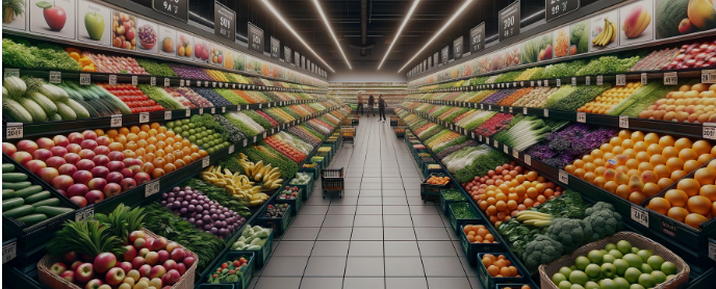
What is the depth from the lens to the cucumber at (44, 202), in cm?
214.1
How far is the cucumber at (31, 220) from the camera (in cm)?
197.7
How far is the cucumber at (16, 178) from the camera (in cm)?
213.7
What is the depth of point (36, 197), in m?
2.127
